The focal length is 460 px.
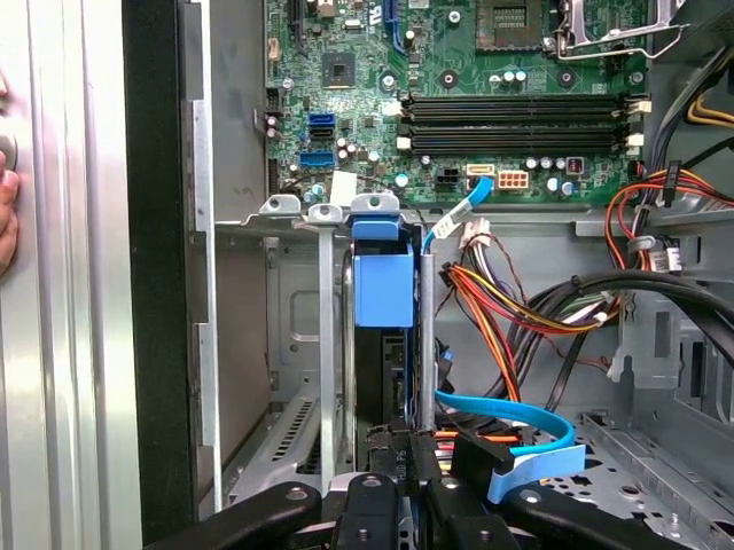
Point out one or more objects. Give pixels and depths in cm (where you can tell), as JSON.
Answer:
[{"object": "flat blue cable", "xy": [505, 407]}, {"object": "drive cage", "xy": [323, 343], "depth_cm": 17.3}]

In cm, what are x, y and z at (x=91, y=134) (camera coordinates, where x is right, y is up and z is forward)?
(-20.5, 10.9, 33.3)

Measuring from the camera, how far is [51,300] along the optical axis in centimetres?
34.2

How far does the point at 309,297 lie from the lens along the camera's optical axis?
0.328 metres

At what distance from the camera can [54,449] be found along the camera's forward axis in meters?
0.349

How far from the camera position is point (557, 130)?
11.46 inches

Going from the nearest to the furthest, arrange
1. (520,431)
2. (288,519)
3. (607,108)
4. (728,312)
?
(288,519), (728,312), (520,431), (607,108)

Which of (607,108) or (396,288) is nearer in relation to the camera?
(396,288)

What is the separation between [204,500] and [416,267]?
117mm

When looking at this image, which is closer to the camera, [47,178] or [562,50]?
[562,50]

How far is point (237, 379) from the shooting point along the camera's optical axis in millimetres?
251

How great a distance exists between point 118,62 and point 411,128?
222 mm

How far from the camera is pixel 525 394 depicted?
319mm

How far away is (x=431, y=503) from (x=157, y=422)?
0.330ft

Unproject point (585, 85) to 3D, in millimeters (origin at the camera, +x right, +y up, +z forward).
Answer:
(143, 128, 293)

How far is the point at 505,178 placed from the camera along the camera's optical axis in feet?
0.955

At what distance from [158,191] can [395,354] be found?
10.2cm

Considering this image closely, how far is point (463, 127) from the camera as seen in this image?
29.5 centimetres
